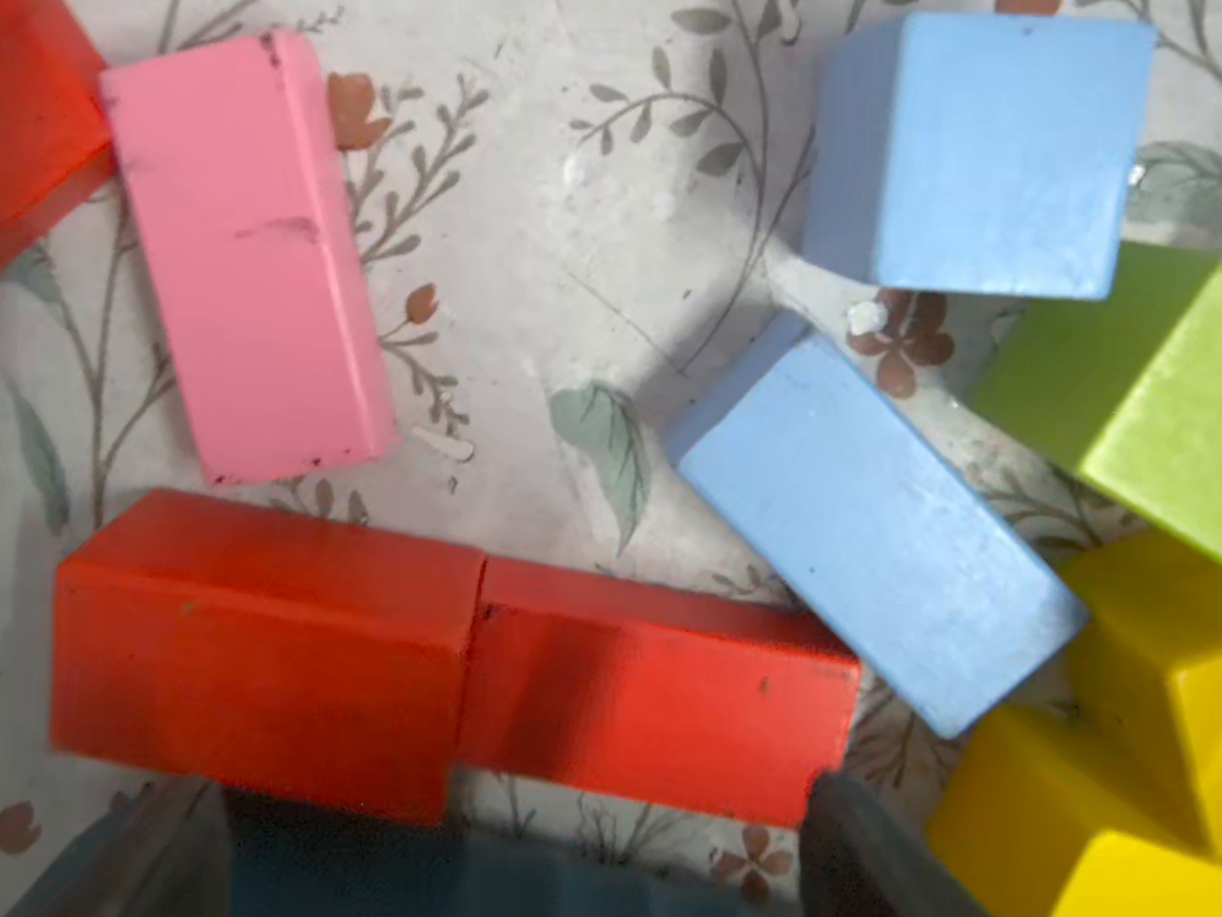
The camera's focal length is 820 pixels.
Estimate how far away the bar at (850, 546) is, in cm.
11.1
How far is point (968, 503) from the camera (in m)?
0.114
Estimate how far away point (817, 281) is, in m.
0.122
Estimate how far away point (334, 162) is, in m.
0.119
